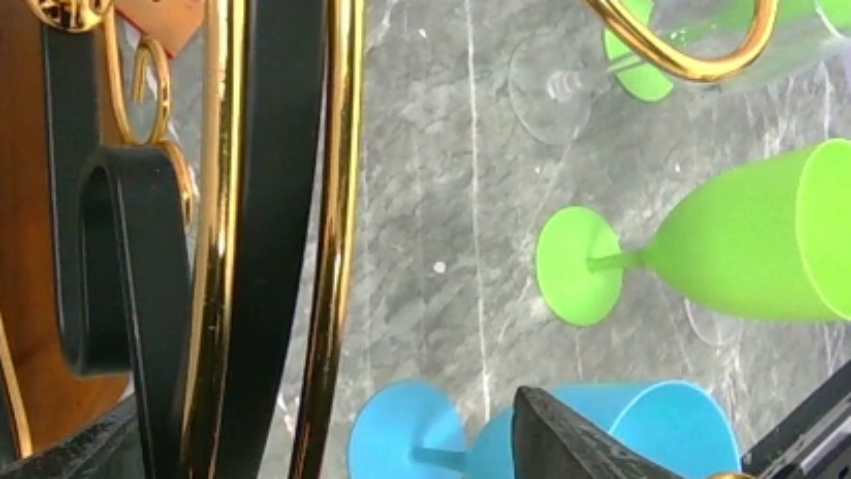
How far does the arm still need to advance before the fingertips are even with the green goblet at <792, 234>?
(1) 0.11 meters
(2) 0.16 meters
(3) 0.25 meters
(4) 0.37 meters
(2) 0.16 meters
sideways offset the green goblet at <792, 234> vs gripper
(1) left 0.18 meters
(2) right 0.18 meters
(2) right 0.18 meters
